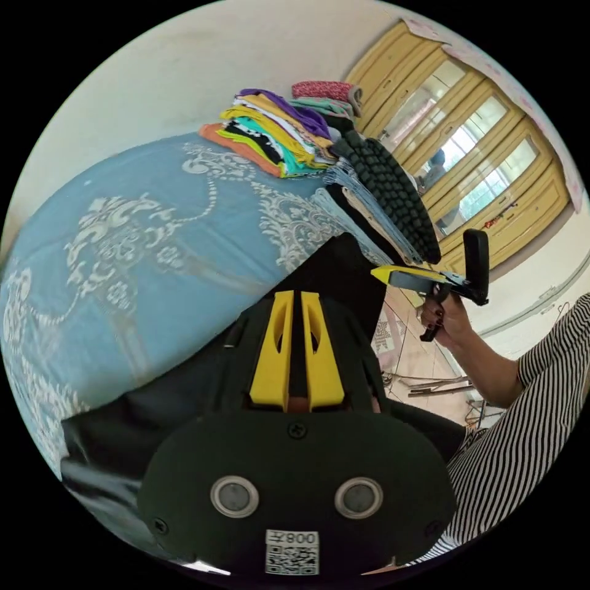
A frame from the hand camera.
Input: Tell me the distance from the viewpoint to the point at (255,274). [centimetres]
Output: Roughly 31.9cm.
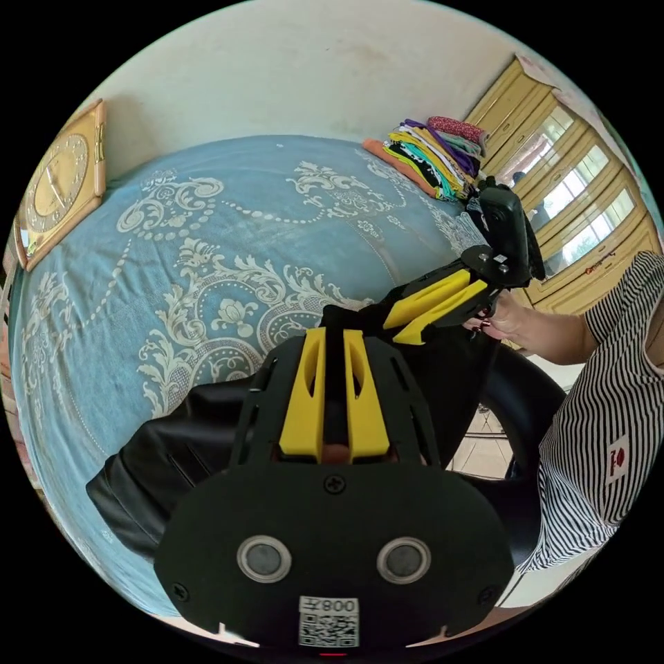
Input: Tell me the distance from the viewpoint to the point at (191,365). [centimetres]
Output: Roughly 19.5cm.
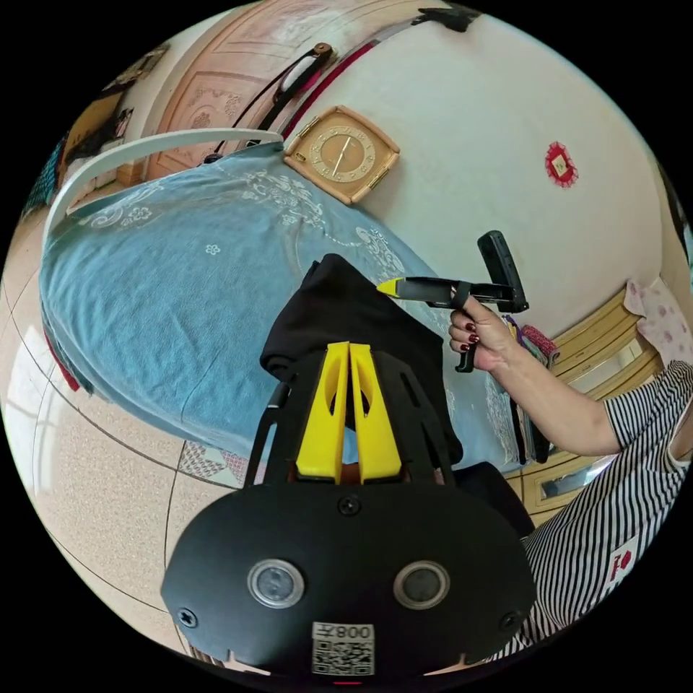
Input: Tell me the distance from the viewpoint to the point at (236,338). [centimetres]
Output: Roughly 22.8cm.
